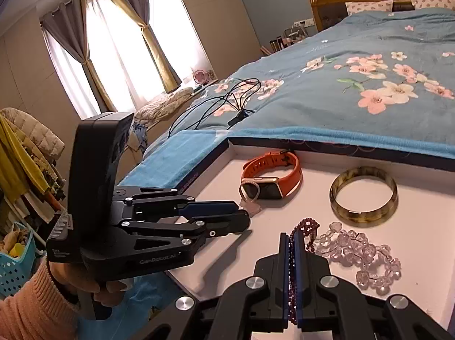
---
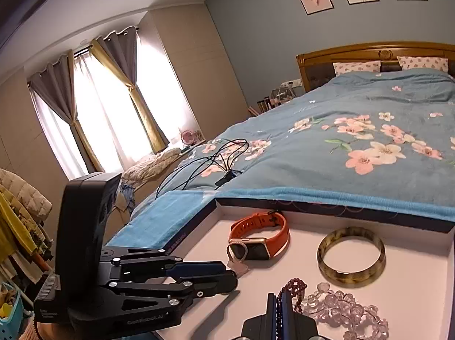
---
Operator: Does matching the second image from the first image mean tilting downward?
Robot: No.
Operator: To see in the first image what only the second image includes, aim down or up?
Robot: Up.
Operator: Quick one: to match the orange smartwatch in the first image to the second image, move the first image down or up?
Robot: Down.
